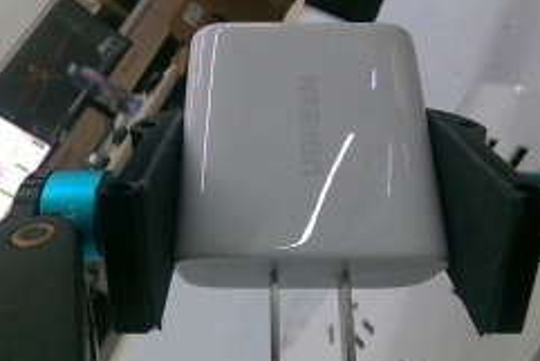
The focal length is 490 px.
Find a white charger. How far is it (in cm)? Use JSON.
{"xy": [310, 211], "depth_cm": 7.8}
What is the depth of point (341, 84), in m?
0.087
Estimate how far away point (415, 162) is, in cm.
8.1
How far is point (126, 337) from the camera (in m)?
0.451
